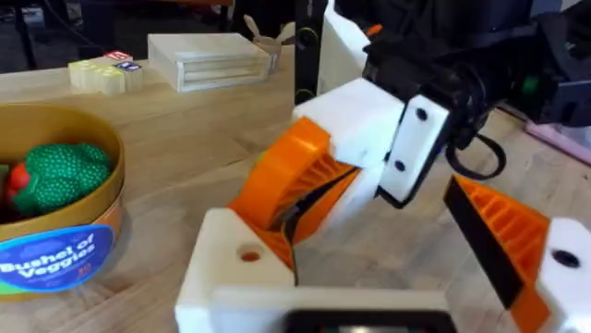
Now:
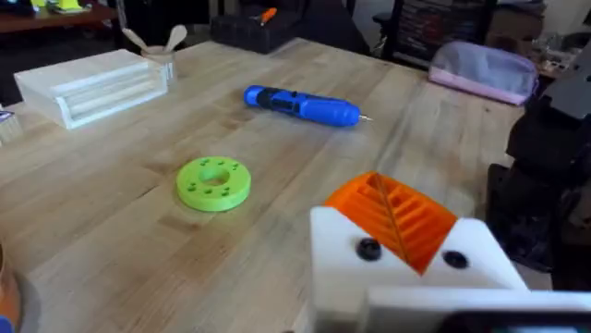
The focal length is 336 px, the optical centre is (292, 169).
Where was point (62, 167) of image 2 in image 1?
[168, 122]
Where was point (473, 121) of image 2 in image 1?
[567, 184]
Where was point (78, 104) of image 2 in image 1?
[191, 72]
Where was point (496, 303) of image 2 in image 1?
on the gripper
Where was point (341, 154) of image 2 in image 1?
hidden
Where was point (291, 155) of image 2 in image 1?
hidden
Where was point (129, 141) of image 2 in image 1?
[226, 115]
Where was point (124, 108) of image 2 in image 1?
[226, 85]
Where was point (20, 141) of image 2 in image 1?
[139, 92]
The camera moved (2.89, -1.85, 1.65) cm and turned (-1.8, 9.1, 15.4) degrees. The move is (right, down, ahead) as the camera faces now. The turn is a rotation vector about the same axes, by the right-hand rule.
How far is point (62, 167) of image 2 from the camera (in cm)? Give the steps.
Match in image 1: (168, 122)
Lens distortion: small
With the camera's turn undone = (168, 122) rotated by (1.8, -9.1, -15.4) degrees = (93, 152)
Parallax in x = 93 - 62 = 31 px
Pixels from centre = 93 - 292 = -199 px
Depth = (focal length × move right - pixels from centre × move ahead) / parallax = (336 × 2.89 - (-199) × 1.65) / 31 = (971.04 - (-328.35)) / 31 = 1299.39 / 31 = 41.9 cm
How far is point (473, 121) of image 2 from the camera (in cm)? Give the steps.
Match in image 1: (567, 184)
Lens distortion: small
With the camera's turn undone = (567, 184) rotated by (1.8, -9.1, -15.4) degrees = (482, 113)
Parallax in x = 482 - 473 = 9 px, too small to triangulate
Depth by eye ≈ 67.4 cm
